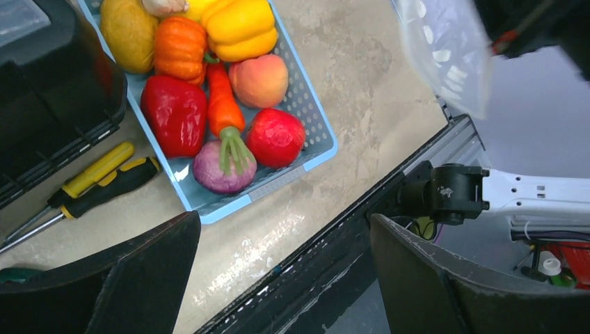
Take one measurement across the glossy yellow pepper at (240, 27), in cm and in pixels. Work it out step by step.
Actual span ≈ 7.9 cm
Endpoints: (208, 34), (274, 21)
Apparent span = sqrt((274 - 208)^2 + (34 - 21)^2) = 67 px
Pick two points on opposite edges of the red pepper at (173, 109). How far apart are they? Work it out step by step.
Actual span ≈ 8.8 cm
Endpoints: (173, 78), (173, 157)
Apparent span = 157 - 78 = 79 px
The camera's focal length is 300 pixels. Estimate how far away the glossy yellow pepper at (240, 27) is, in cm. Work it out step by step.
Distance from the camera = focal length * actual span / apparent span = 300 * 7.9 / 67 = 35.4 cm
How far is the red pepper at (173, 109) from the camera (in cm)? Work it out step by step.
Distance from the camera = focal length * actual span / apparent span = 300 * 8.8 / 79 = 33.4 cm
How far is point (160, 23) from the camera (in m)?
0.35
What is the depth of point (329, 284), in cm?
45.2
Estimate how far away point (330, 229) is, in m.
0.48
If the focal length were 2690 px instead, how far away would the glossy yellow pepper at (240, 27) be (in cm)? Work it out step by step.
Distance from the camera = focal length * actual span / apparent span = 2690 * 7.9 / 67 = 317.2 cm
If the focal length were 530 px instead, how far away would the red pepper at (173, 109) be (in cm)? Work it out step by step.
Distance from the camera = focal length * actual span / apparent span = 530 * 8.8 / 79 = 59.0 cm
